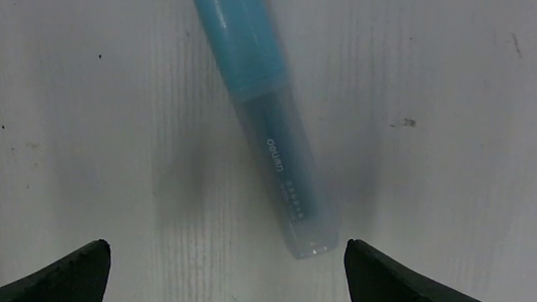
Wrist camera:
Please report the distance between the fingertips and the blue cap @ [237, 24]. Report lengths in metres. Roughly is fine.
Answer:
0.09
